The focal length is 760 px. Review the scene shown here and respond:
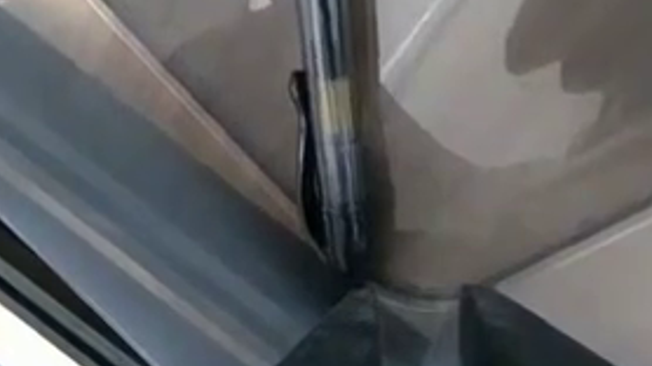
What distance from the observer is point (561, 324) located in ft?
0.531

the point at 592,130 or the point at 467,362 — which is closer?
the point at 467,362

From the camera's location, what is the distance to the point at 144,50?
170 mm

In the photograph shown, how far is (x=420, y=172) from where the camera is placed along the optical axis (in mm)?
156

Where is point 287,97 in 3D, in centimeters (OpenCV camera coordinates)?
(-0.8, -1.8, 16.1)

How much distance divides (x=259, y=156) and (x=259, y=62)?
2.4cm

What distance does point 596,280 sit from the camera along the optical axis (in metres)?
0.153

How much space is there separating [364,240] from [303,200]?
16 mm

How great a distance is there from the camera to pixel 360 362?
81 mm

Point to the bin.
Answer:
(69, 146)

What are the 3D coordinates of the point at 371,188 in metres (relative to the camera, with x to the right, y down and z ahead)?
(0.010, 0.001, 0.162)

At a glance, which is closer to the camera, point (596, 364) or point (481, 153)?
point (596, 364)

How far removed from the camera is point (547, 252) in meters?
0.154

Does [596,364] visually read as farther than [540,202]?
No

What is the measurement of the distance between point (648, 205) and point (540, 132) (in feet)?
0.080

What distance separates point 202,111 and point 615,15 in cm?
9.0

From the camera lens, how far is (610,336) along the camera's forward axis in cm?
15.9

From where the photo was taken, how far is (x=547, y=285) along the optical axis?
15.8 centimetres

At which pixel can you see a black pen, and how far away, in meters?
(320, 17), 0.140 meters
